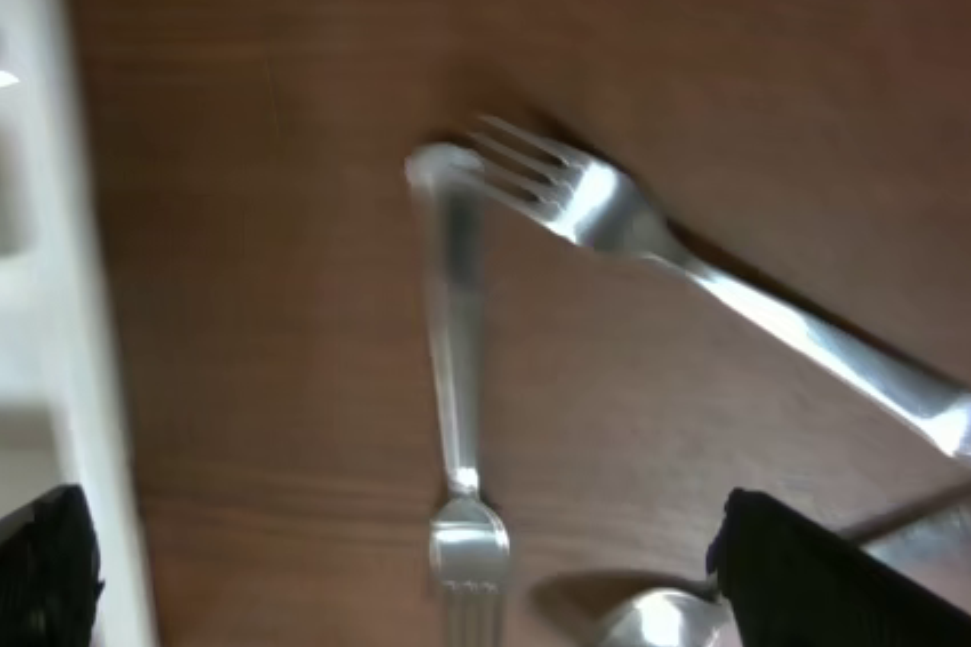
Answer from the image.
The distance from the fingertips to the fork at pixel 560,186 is 0.156 m.
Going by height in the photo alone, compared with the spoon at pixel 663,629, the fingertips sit higher.
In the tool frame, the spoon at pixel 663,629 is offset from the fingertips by 0.092 m right, 0.161 m down and 0.113 m forward.
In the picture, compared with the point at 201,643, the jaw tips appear higher.
